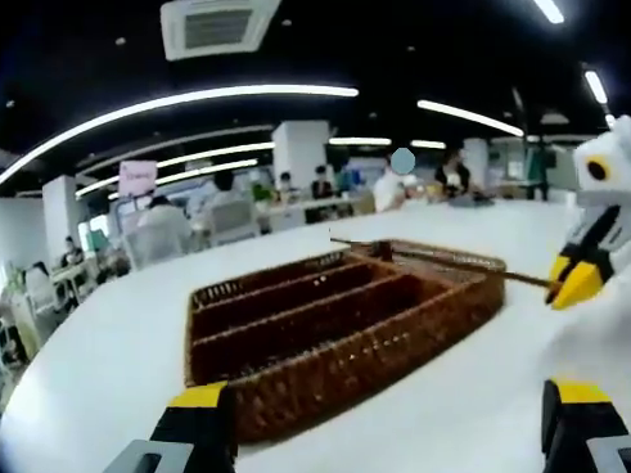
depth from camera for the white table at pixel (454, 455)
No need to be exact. 11 centimeters
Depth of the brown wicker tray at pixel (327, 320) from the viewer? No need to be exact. 26 centimeters
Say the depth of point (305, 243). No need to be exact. 82 centimeters
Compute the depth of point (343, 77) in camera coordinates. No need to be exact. 317 centimeters
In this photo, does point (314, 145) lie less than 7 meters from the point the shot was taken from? yes
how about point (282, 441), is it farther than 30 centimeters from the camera no
